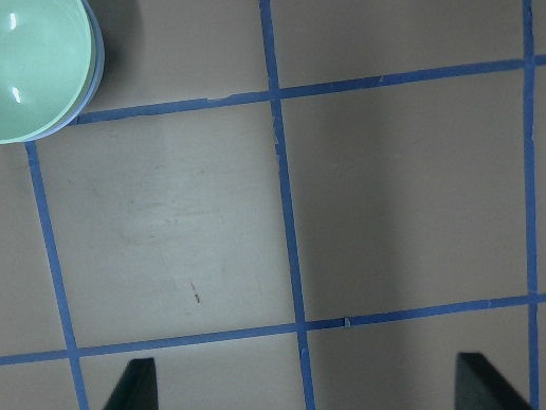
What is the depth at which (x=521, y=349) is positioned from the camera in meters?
0.526

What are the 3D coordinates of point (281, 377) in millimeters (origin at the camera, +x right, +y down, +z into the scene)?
(9, 183, 528)

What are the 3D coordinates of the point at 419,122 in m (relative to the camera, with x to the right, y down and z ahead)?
(0.141, -0.079, 0.472)

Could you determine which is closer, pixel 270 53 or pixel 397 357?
pixel 270 53

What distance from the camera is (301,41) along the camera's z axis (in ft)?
1.487

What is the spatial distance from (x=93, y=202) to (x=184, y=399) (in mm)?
232

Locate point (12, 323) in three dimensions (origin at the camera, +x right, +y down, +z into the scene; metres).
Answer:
(-0.271, 0.123, 0.508)

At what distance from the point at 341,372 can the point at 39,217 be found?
349mm

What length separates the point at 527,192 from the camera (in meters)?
0.488

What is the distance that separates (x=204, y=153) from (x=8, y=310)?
26.3cm

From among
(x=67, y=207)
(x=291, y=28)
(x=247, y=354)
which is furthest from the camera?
(x=247, y=354)

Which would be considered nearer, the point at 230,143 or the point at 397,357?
the point at 230,143

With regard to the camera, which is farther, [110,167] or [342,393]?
[342,393]

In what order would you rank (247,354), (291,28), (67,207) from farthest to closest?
1. (247,354)
2. (67,207)
3. (291,28)

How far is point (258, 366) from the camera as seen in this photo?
0.524m

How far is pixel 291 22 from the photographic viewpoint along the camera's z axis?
449mm

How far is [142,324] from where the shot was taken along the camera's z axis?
51.2 centimetres

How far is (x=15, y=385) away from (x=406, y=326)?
1.375 feet

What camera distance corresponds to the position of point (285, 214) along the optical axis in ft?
1.605

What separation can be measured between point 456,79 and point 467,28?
4.7 centimetres

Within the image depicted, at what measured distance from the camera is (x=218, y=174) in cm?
47.9

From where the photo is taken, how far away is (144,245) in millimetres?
493

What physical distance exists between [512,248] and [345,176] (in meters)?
0.187
